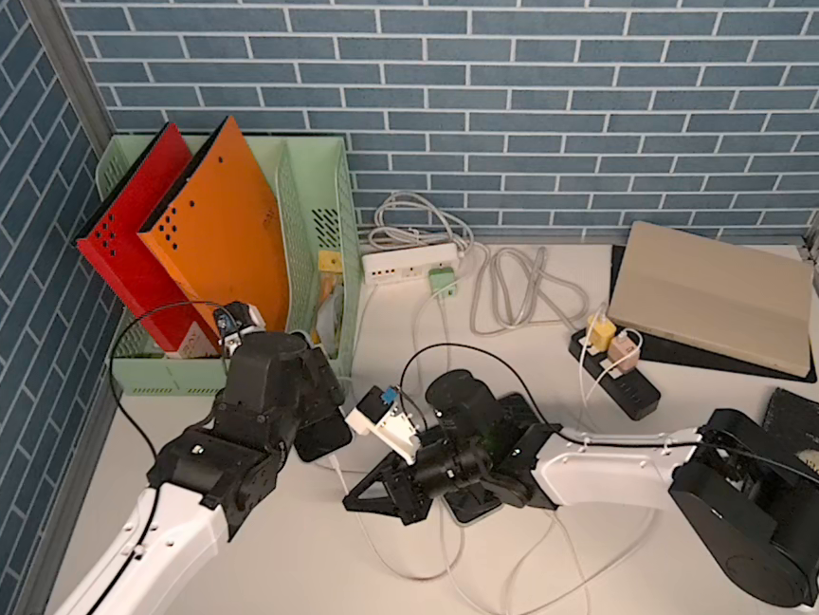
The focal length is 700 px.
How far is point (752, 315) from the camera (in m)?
1.131
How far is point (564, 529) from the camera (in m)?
0.905
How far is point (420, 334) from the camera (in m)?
1.109
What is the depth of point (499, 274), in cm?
119.4
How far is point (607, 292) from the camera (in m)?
1.158
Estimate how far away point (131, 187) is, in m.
0.855
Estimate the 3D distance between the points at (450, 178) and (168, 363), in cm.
52.7
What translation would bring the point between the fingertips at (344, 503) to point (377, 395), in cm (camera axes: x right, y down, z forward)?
4.3, -13.1, -3.3
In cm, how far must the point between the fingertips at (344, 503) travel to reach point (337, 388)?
16.3
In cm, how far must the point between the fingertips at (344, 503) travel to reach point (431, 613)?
16.9
